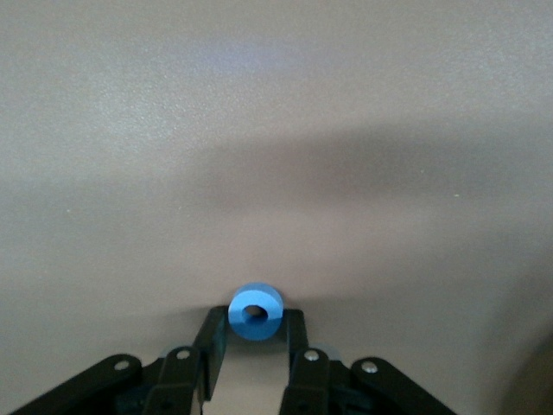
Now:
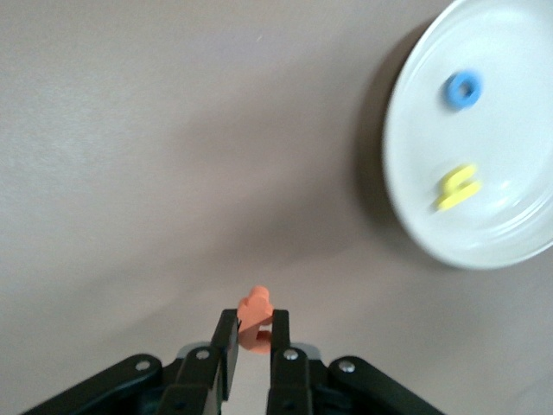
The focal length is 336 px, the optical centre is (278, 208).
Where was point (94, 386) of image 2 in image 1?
on the gripper
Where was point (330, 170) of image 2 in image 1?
[475, 387]
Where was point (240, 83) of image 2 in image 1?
[407, 237]
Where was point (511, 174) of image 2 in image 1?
out of view
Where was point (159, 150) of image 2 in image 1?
[264, 278]
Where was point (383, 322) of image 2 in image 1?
out of view
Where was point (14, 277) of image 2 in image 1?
[34, 348]
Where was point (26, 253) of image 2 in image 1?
[59, 328]
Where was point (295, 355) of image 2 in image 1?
on the gripper
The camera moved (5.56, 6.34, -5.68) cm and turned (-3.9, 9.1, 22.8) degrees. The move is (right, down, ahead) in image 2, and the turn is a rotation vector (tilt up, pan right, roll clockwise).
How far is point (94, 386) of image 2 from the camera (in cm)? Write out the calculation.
Same point in image 1: it moves with the camera, so can't triangulate
Estimated depth ≈ 10.0 cm
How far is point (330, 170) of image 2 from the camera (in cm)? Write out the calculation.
Same point in image 1: (475, 387)
Lens distortion: small
Without the rotation = (475, 387) rotated by (3.9, -9.1, -22.8) degrees = (449, 276)
Disparity in x = 449 - 330 = 119 px
Pixels from centre = 449 - 278 = 171 px
Depth = (focal length × move right - pixels from centre × move ahead) / disparity = (336 × 5.56 - 171 × (-5.68)) / 119 = (1868.16 - (-971.28)) / 119 = 2839.44 / 119 = 23.9 cm
